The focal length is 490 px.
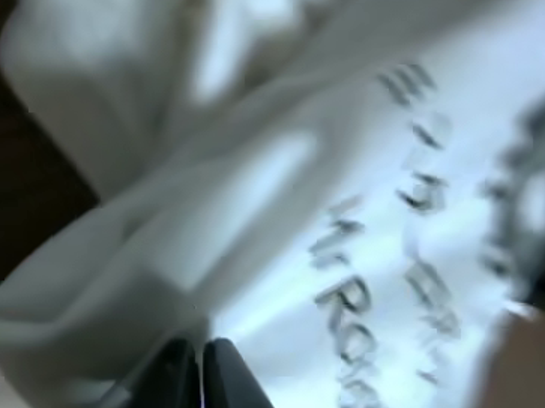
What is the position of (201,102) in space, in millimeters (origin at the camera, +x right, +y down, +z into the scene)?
(-19, -27, 129)

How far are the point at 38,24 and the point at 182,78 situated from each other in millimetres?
38

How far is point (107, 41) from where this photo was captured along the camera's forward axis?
11.9 centimetres

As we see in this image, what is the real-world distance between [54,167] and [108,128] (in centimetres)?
1.7

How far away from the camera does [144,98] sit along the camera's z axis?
0.411 feet

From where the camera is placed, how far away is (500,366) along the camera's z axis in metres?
0.262

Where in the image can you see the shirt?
[319,177]

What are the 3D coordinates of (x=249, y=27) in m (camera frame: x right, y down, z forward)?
(-0.007, -0.051, 0.140)

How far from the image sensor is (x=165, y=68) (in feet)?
0.421

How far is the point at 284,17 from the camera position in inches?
5.83

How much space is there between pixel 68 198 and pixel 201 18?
6.0cm

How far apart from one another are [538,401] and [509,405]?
0.032 m

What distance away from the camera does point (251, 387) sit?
72 millimetres

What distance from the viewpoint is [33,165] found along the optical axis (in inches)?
4.30

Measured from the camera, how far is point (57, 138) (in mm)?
113
